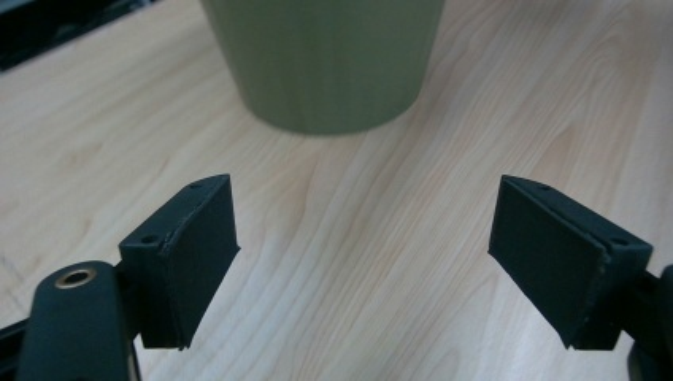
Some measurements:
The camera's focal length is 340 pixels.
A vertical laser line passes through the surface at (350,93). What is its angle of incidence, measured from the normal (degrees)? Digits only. 88
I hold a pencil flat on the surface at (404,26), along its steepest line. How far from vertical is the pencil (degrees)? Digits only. 2
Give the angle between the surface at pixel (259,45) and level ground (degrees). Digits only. 89
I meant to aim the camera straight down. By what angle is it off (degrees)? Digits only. 38
